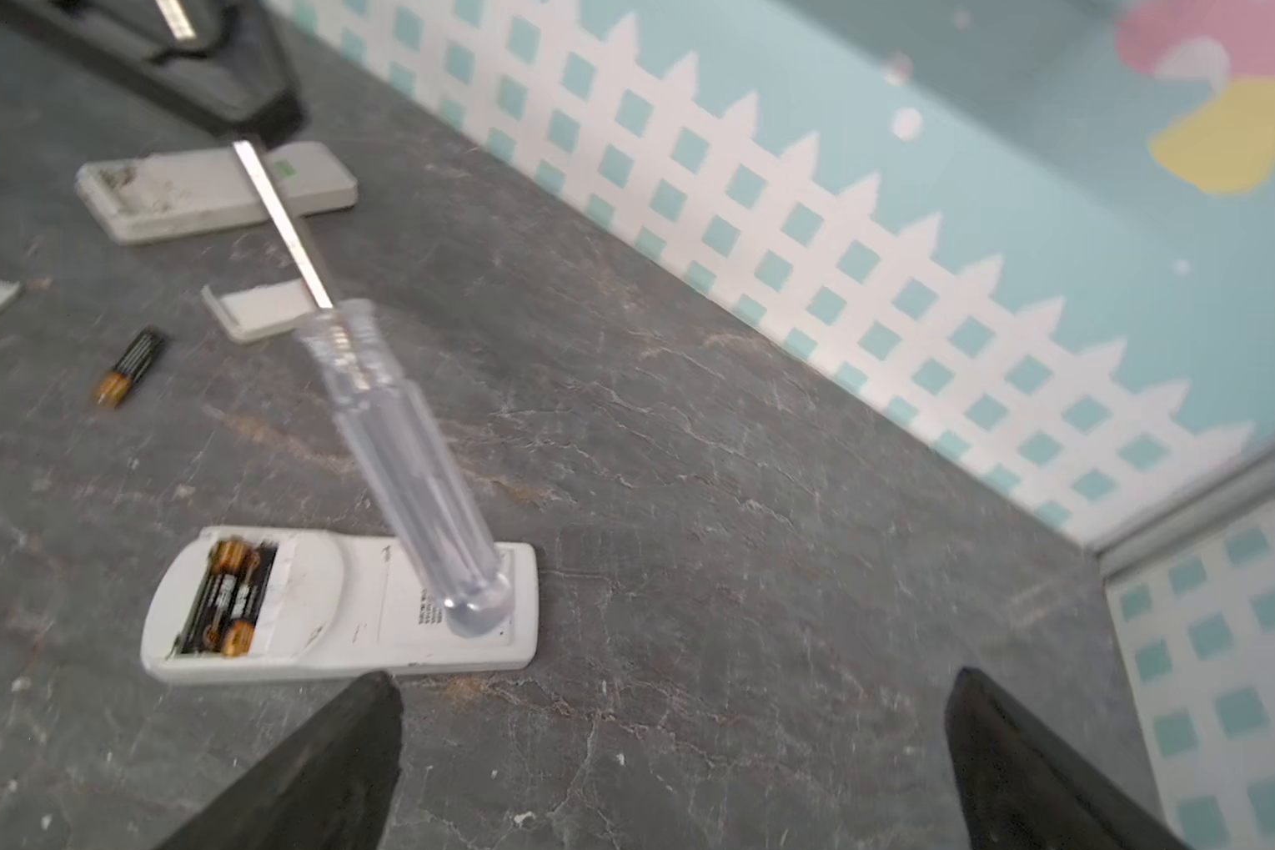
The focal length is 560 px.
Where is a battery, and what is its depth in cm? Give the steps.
Position in the image: (150, 342)
Edges: (102, 404), (159, 332)
Apparent size = sqrt((159 - 102)^2 + (404 - 332)^2) = 92 px
True size: about 4.3 cm
Distance from the camera = focal length * true size / apparent size = 560 * 4.3 / 92 = 26.2 cm
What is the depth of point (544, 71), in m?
0.522
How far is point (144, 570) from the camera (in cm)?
23.2
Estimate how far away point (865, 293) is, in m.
0.521
